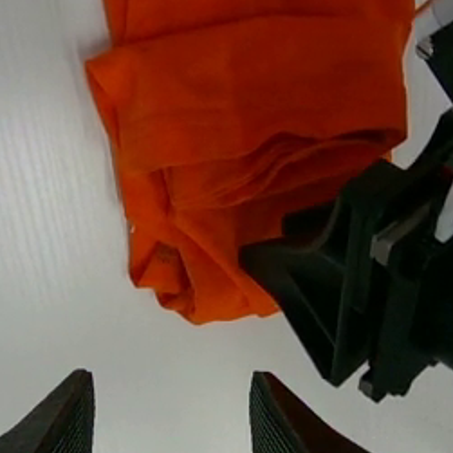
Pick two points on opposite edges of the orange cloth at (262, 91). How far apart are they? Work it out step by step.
True size ≈ 13.8 cm
Edge pixels: (92, 91), (403, 91)
Size in pixels = 403 - 92 = 311 px
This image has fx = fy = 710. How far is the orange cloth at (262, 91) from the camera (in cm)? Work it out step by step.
Depth = focal length * true size / size in pixels = 710 * 13.8 / 311 = 31.5 cm
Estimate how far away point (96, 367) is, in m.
0.378
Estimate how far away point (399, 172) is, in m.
0.220
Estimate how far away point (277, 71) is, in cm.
29.2
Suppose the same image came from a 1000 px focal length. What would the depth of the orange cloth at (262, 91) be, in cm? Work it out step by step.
Depth = focal length * true size / size in pixels = 1000 * 13.8 / 311 = 44.4 cm
